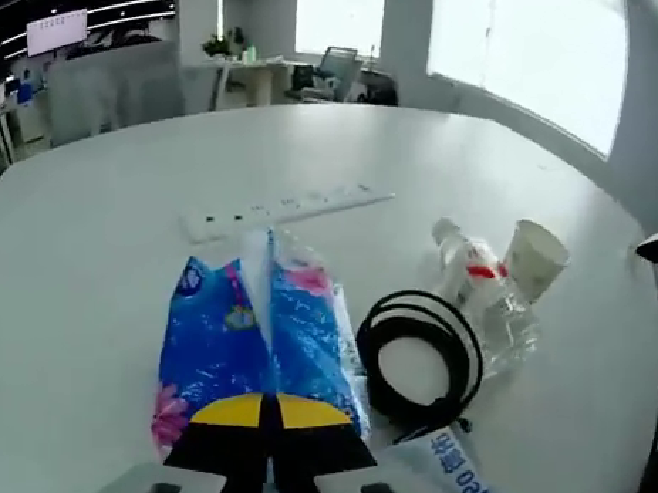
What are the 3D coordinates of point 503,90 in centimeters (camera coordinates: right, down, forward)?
(148.7, -126.6, 191.9)

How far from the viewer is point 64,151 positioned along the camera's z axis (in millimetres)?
560

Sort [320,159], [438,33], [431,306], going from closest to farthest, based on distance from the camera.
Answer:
[431,306], [320,159], [438,33]

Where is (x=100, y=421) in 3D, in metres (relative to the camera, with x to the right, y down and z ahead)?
(-0.166, 0.133, 0.147)

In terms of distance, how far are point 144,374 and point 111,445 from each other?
6.7cm

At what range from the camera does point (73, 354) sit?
0.181 metres

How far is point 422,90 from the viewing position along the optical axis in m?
2.520

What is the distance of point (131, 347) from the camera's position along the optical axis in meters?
0.202

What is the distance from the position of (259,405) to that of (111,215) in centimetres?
38.3

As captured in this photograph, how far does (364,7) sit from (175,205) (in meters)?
3.551

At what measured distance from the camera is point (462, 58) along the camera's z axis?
82.83 inches

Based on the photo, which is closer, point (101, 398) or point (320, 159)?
point (101, 398)

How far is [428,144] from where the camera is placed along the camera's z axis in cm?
60.0

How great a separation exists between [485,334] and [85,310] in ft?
1.256

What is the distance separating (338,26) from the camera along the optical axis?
303.8 cm

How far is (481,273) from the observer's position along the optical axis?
0.255m

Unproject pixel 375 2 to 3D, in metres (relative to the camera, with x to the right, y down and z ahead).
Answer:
(0.625, -2.665, 2.460)

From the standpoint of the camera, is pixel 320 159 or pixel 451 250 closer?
pixel 451 250

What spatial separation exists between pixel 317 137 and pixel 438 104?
239.6cm

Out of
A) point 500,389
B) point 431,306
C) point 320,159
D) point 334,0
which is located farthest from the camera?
point 334,0

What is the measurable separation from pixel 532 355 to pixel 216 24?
5.609 meters

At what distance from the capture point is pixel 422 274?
29.6cm

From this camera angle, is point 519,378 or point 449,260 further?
point 449,260
